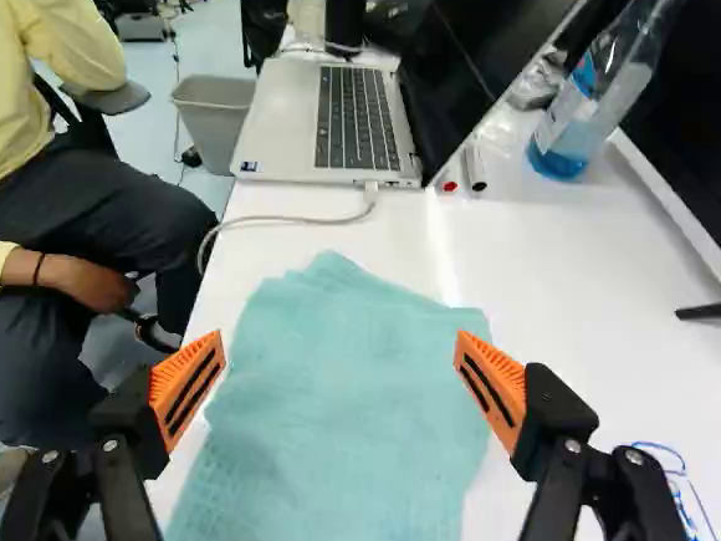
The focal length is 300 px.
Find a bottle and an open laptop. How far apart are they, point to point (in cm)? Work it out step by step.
Bottle: at (603, 87), depth ≈ 30.2 cm
Open laptop: at (330, 117), depth ≈ 41.0 cm
Offset across the image ≈ 28.8 cm
Depth offset = 41.0 - 30.2 = 10.8 cm
Distance = sqrt(offset across the image^2 + depth offset^2) = sqrt(28.8^2 + 10.8^2) = 30.8 cm
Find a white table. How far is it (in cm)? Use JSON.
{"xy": [547, 275], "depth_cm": 29.3}
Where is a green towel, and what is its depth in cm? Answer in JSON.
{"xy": [342, 424], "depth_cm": 17.9}
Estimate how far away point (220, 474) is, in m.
0.170
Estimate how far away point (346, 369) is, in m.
0.205
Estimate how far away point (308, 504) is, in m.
0.159
